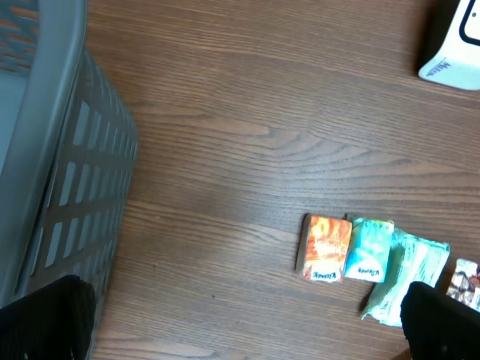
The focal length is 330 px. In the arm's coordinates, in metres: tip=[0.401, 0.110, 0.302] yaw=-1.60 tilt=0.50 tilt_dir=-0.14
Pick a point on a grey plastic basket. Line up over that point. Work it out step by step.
Grey plastic basket: pixel (30, 129)
Spot straight below the gripper: (228, 218)
Gap right in the picture: about -0.075 m
Gap up in the picture: about 0.053 m
Picture right, in the arm's axes = (cos(yaw), sin(yaw)) = (cos(-1.60), sin(-1.60)) = (-0.029, -1.000)
Picture up, in the arm's axes = (-sin(yaw), cos(yaw)) = (1.000, -0.029)
Move = gap right * picture right + gap up * picture up = -0.075 * (-0.029, -1.000) + 0.053 * (1.000, -0.029) = (0.055, 0.073) m
New position = tip + move = (0.401, 0.110) + (0.055, 0.073) = (0.456, 0.183) m
Length of the move = sqrt(0.055^2 + 0.073^2) = 0.091 m
Lined up before moving (within 0.02 m)? 0.091 >= 0.02, so no
